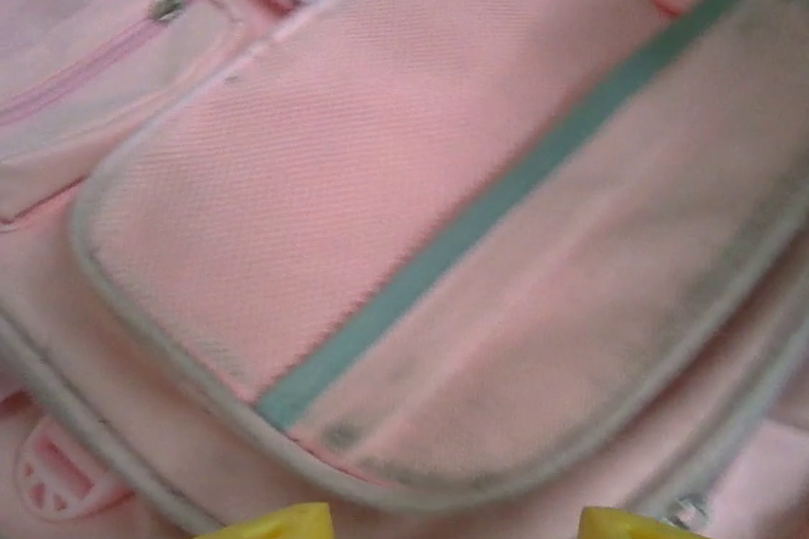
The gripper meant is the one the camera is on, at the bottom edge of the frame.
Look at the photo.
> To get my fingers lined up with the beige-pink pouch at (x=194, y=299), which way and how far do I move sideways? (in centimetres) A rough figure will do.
Should be 6 centimetres to the left.
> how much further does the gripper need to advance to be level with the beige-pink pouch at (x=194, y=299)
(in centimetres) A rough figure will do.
6 centimetres from the fingertips.
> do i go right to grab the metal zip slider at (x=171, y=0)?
no
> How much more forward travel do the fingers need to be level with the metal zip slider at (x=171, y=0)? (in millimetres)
Approx. 150 millimetres.
